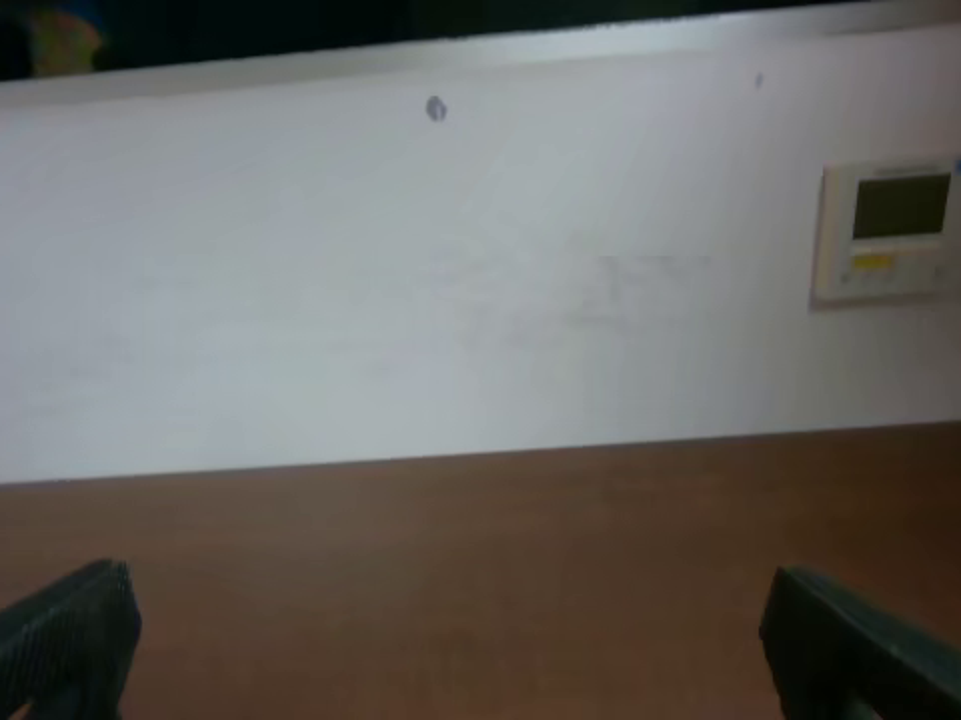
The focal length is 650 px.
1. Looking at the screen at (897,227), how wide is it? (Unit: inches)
2.0 in.
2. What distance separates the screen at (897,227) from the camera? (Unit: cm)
57.5 cm.
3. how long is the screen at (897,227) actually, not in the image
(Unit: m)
0.079 m.
